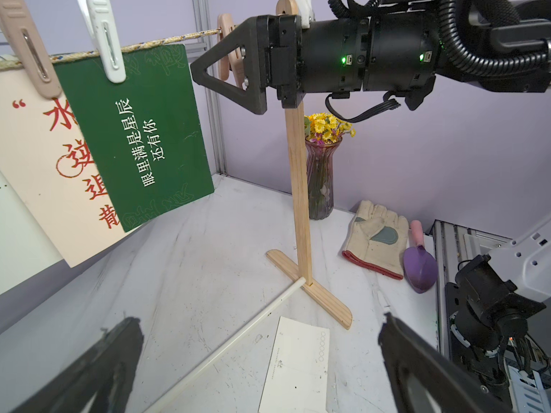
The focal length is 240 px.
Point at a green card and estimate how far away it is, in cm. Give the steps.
Pixel: (137, 117)
Edges: (89, 149), (196, 105)
Size in the image = sqrt((196 - 89)**2 + (149 - 105)**2) = 116 px
True size ~ 9.5 cm
Depth = focal length * true size / size in the image = 240 * 9.5 / 116 = 19.7 cm
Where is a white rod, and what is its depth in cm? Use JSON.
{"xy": [300, 281], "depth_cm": 50.9}
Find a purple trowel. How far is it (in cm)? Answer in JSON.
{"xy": [419, 262], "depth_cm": 53.0}
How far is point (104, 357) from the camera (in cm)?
7.1
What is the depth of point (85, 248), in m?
0.20
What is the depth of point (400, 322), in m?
0.09
